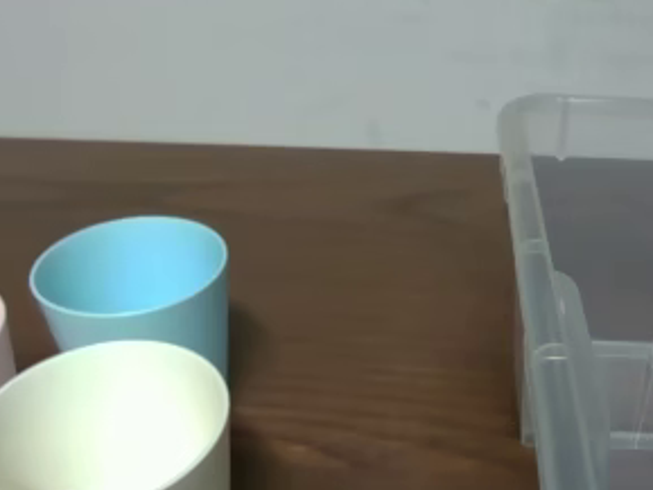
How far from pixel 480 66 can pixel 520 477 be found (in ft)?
1.126

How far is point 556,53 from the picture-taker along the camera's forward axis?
53.5 cm

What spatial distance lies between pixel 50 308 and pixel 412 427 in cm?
16.1

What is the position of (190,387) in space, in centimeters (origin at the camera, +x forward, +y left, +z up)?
(26.0, 4.6, -4.9)

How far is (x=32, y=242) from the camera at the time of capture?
1.658ft

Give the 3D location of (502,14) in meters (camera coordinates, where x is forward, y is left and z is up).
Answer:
(0.529, -0.129, 0.169)

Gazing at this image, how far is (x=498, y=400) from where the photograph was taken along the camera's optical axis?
1.143 ft

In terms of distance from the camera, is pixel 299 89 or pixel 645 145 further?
pixel 299 89

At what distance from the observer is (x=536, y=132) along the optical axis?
30.9 cm

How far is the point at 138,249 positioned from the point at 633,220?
22.7 centimetres

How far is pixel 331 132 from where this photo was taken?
0.603m

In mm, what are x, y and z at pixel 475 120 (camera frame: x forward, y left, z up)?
(574, -119, 98)

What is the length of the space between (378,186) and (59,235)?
0.728 ft

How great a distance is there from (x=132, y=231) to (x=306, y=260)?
146 millimetres

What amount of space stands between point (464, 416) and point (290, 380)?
8.9 cm

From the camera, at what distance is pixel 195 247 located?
33.7 centimetres

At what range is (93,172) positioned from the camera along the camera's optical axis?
0.597m

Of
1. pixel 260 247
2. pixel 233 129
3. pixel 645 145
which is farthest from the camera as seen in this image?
pixel 233 129

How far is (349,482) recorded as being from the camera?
31.2cm

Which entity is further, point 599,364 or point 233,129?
point 233,129

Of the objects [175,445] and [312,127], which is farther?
[312,127]

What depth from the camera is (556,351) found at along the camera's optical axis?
0.520 ft

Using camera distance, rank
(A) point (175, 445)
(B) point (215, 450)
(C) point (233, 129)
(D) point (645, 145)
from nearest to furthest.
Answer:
1. (B) point (215, 450)
2. (A) point (175, 445)
3. (D) point (645, 145)
4. (C) point (233, 129)
